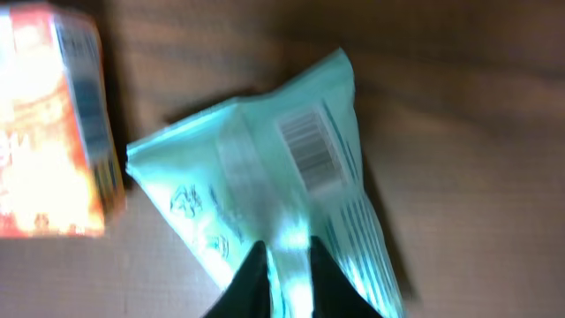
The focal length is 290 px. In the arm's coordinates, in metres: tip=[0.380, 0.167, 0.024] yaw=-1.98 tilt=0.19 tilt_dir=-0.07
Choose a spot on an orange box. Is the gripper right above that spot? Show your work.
Orange box: pixel (62, 186)
Spot straight below the gripper: (280, 250)
Error right in the picture ≈ -0.072 m
Error up in the picture ≈ 0.025 m
Picture right, in the arm's axes = (cos(yaw), sin(yaw)) = (cos(-1.98), sin(-1.98)) = (-0.398, -0.917)
Picture up, in the arm's axes = (-sin(yaw), cos(yaw)) = (0.917, -0.398)
Move = error right * picture right + error up * picture up = -0.072 * (-0.398, -0.917) + 0.025 * (0.917, -0.398) = (0.052, 0.056) m
Goal = tip + move = (0.380, 0.167) + (0.052, 0.056) = (0.432, 0.223) m
Distance to move = sqrt(0.052^2 + 0.056^2) = 0.076 m
Lined up (within 0.02 m)? 0.076 >= 0.02, so no
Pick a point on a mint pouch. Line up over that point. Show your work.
Mint pouch: pixel (248, 173)
Spot straight below the gripper: (280, 250)
Error right in the picture ≈ -0.012 m
Error up in the picture ≈ 0.026 m
Picture right, in the arm's axes = (cos(yaw), sin(yaw)) = (cos(-1.98), sin(-1.98)) = (-0.398, -0.917)
Picture up, in the arm's axes = (-sin(yaw), cos(yaw)) = (0.917, -0.398)
Move = error right * picture right + error up * picture up = -0.012 * (-0.398, -0.917) + 0.026 * (0.917, -0.398) = (0.029, 0.001) m
Goal = tip + move = (0.380, 0.167) + (0.029, 0.001) = (0.409, 0.168) m
Distance to move = sqrt(0.029^2 + 0.001^2) = 0.029 m
Already lined up (within 0.02 m)? 0.029 >= 0.02, so no
